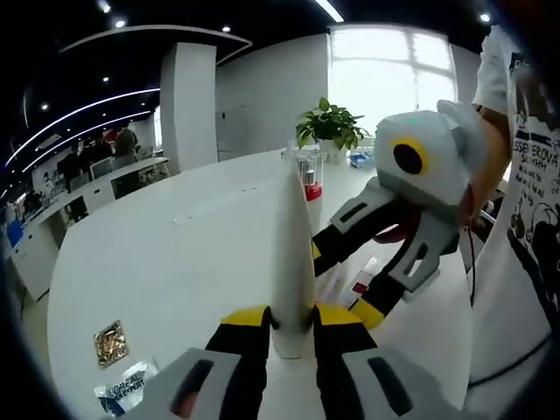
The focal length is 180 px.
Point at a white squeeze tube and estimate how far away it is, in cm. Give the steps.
Pixel: (294, 277)
Edges: (274, 258), (313, 259)
Size in the image = sqrt((313 - 274)**2 + (259 - 258)**2) = 39 px
True size ~ 1.9 cm
Depth = focal length * true size / size in the image = 180 * 1.9 / 39 = 8.8 cm
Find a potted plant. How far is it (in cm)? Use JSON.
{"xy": [329, 124], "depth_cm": 88.0}
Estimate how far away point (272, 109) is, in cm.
235.5
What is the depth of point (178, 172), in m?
2.042
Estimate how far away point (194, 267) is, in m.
0.261
